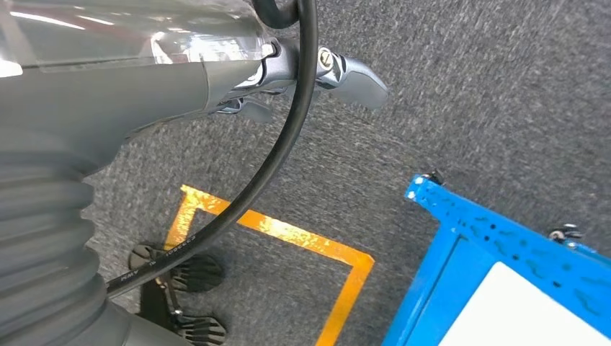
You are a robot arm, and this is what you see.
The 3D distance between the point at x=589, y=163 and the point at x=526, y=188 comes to 16.0 cm.
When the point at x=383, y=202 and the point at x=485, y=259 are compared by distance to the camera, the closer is the point at x=485, y=259.
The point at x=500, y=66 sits 71.5 cm from the camera.
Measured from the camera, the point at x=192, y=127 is 75.3 cm away.
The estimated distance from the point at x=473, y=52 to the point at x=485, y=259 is 47.4 cm.
